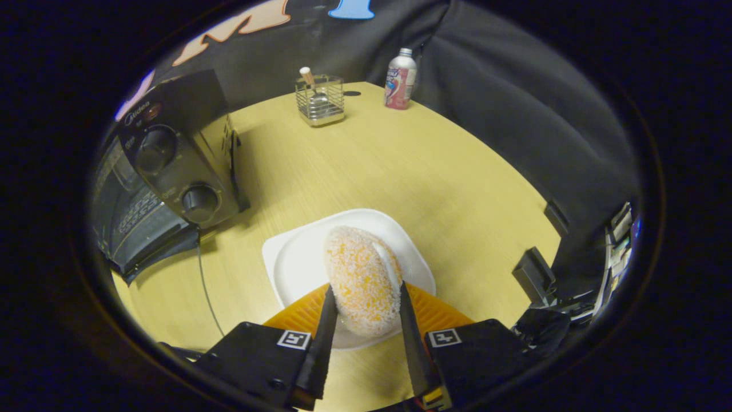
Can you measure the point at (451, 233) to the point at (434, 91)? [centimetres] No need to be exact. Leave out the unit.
71
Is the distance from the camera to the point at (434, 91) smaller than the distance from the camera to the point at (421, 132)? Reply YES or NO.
NO
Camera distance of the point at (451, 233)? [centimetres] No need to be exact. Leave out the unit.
19
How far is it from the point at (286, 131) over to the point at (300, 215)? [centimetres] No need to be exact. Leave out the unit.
22
